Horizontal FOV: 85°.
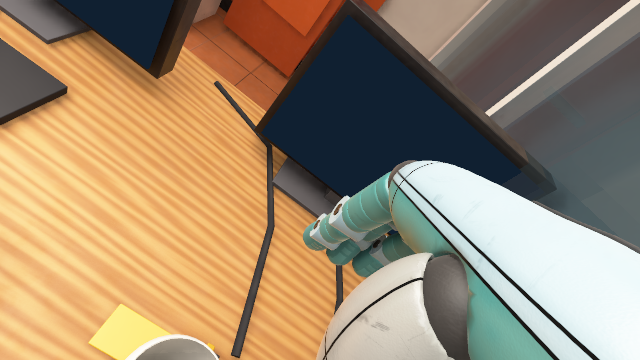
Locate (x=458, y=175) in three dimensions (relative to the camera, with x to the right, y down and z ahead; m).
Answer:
(0.044, -0.001, 0.112)

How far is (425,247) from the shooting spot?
10.0 centimetres

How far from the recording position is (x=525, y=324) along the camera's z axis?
0.203 feet

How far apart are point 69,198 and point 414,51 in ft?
2.002

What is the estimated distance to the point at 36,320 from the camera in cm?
43.1

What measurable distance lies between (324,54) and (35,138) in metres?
0.487

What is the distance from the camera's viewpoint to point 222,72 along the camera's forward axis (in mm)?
2124

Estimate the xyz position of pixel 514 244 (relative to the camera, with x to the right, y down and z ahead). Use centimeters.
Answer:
(4.1, 1.4, 7.4)

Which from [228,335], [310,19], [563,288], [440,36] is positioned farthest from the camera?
[440,36]

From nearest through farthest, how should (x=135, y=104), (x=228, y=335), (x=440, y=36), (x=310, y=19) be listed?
1. (x=228, y=335)
2. (x=135, y=104)
3. (x=310, y=19)
4. (x=440, y=36)

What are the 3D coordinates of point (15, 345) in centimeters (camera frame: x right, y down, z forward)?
(-35.4, 19.3, 40.8)

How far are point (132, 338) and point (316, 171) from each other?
18.15 inches

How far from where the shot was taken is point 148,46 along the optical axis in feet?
2.115

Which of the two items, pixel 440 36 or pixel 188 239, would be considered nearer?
pixel 188 239

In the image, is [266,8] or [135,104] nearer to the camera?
[135,104]

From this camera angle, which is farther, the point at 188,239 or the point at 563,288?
the point at 188,239

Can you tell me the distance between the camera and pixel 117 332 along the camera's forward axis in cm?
46.8

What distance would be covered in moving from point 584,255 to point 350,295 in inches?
2.21

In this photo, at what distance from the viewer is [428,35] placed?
232.8 centimetres

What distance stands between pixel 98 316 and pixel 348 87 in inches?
20.81

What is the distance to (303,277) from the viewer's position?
2.296 feet

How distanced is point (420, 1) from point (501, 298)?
8.271 feet

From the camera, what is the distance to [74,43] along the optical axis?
27.27 inches
